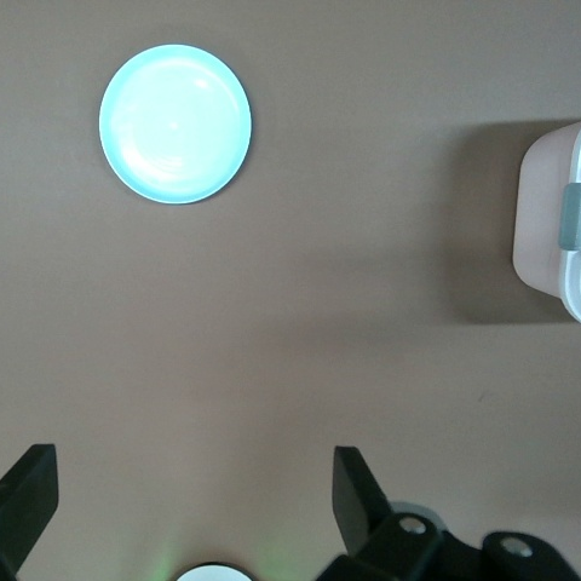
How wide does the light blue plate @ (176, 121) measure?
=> 18.5 centimeters.
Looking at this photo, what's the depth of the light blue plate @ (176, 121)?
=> 57.9 centimeters.
